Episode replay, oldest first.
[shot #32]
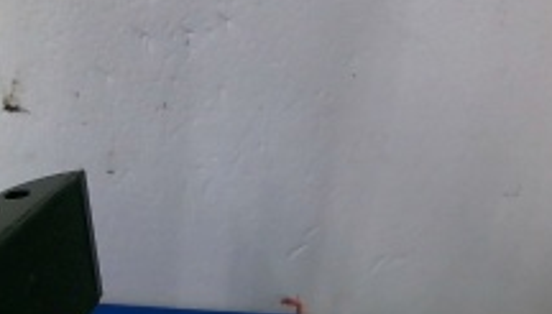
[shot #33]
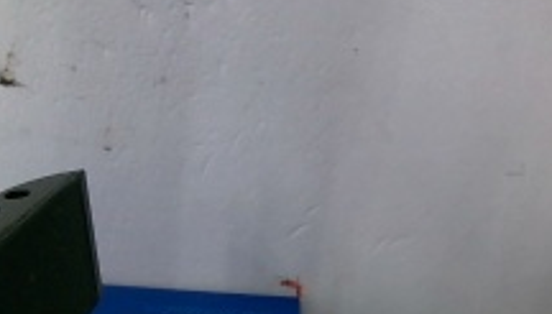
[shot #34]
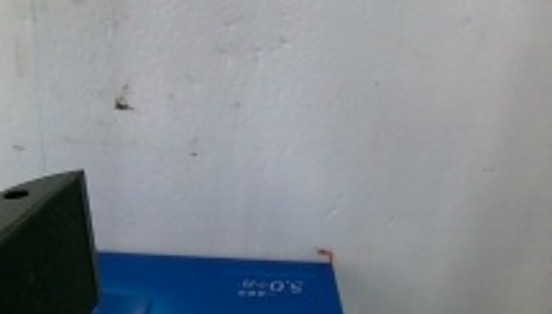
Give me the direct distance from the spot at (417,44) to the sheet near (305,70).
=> 0.058 m
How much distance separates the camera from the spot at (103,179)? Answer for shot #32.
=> 0.222 m
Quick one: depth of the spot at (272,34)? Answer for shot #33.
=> 0.204 m
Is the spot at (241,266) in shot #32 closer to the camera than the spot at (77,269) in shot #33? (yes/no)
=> no
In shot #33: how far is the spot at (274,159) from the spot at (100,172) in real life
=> 0.068 m
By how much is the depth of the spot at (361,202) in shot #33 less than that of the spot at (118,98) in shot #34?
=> 0.062 m
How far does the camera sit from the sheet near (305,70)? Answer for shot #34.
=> 0.280 m
